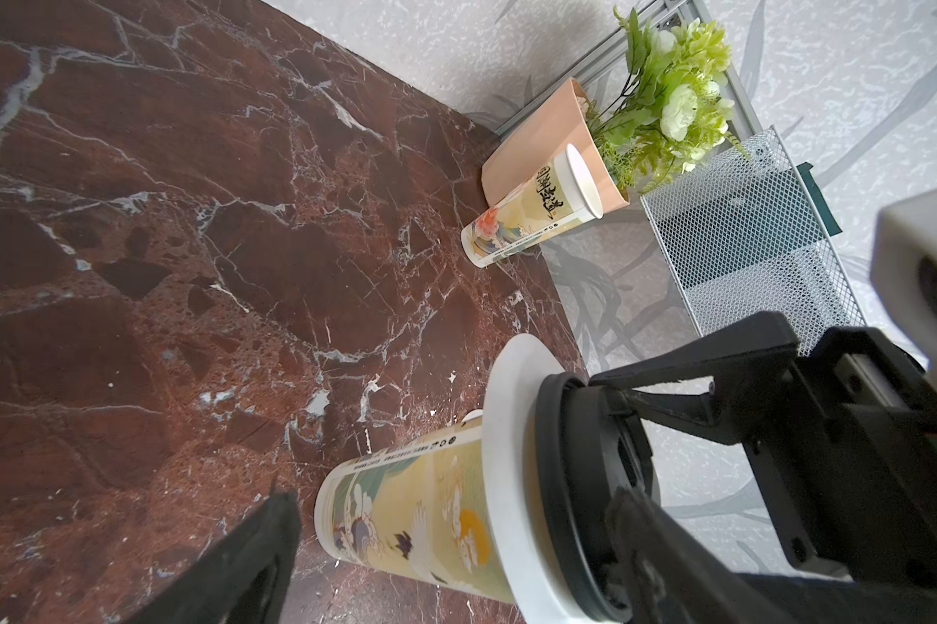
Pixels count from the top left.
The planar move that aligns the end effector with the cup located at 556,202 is 11.7 cm right and 1.0 cm up.
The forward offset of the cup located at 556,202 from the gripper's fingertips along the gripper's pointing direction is 35.2 cm.
